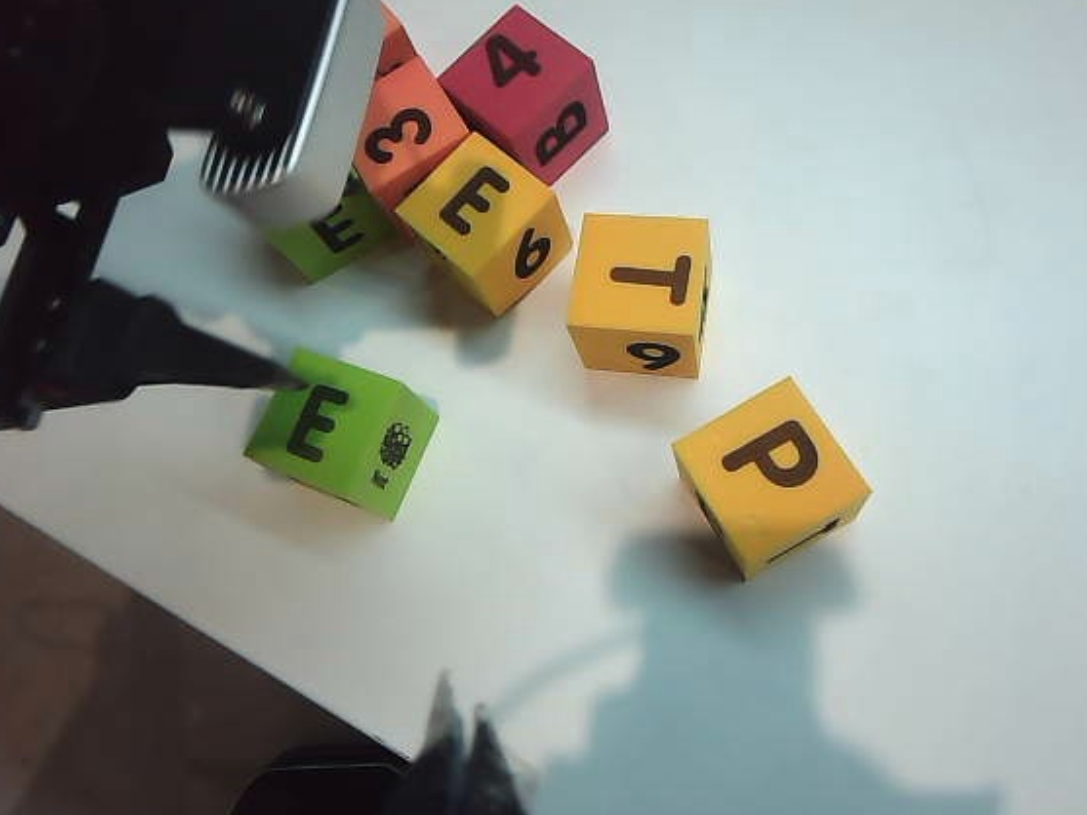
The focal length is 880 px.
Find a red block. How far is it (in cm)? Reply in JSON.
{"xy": [525, 88], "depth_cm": 38.5}
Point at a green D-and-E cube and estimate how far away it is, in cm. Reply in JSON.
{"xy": [352, 433], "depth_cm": 35.0}
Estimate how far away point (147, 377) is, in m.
0.25
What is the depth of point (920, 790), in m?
0.32
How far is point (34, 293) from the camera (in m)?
0.24
